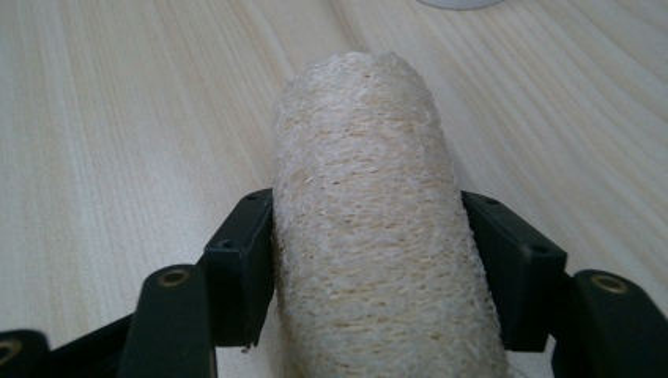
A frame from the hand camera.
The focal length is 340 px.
(1) Quick check: how far is the loofah roll seen at <371, 229> from the spot at <665, 252>? Give it in mm.
Solution: I'd say 113 millimetres.
(2) which of the spot at <437, 248> and the spot at <660, 260> does the camera see from farther away
Solution: The spot at <660, 260> is further.
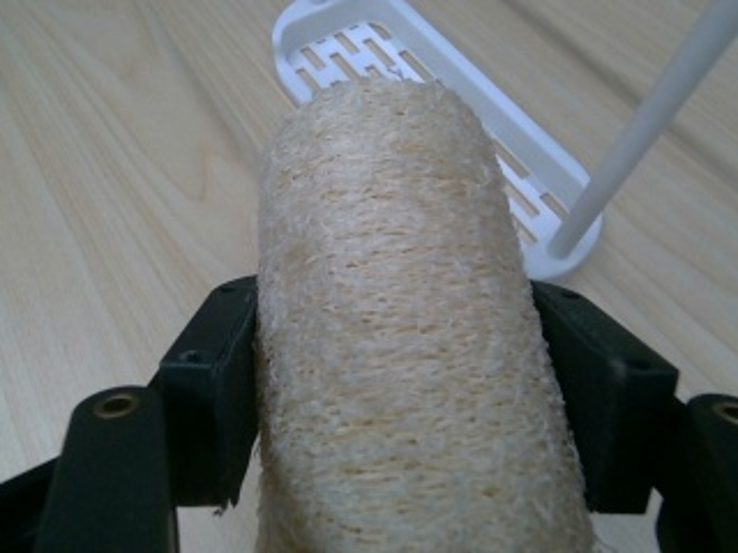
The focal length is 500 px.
(3) Quick check: how far is the tray seen at <533, 162> from the spot at <194, 392>? Give it in mm.
Solution: I'd say 170 millimetres.
(4) which of the spot at <194, 392> and the tray seen at <533, 162> does the camera see from farther away
Solution: The tray seen at <533, 162> is further.
